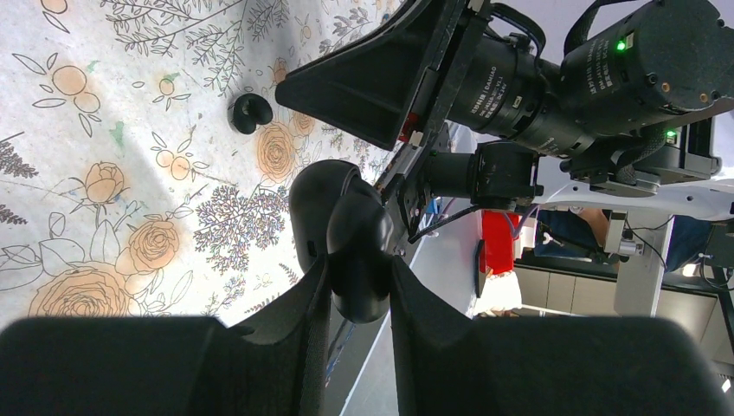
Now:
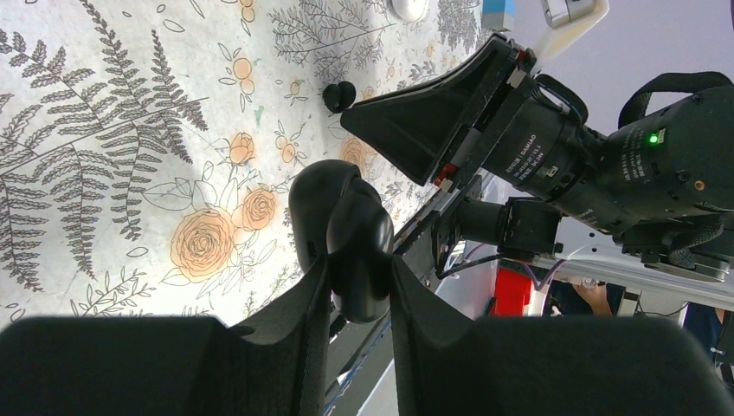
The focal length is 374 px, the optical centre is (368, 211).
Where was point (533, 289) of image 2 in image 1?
[521, 223]
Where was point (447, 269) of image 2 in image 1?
[420, 230]
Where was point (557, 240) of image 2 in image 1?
[536, 182]
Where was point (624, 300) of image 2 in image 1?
[612, 220]
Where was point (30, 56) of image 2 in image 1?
out of view
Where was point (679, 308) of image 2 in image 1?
[665, 220]
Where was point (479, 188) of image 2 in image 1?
[446, 137]
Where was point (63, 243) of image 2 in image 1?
out of view
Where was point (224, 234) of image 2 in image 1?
[111, 289]
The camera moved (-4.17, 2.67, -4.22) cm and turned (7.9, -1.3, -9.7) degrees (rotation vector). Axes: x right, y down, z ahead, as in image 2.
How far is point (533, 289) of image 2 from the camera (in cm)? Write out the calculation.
Same point in image 1: (521, 223)
Lens distortion: small
With the camera's turn undone = (521, 223) rotated by (-7.9, 1.3, 9.7) degrees = (525, 303)
Disparity in y = 303 - 289 = 14 px
Pixels from centre = 303 - 211 = 92 px
Depth = (focal length * move down - pixels from centre * move ahead) / disparity = (374 * 2.67 - 92 * (-4.22)) / 14 = (998.58 - (-388.24)) / 14 = 1386.82 / 14 = 99.1 cm
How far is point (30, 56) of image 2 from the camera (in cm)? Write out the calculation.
Same point in image 1: out of view, so can't triangulate
Estimated depth ≈ 13.0 cm
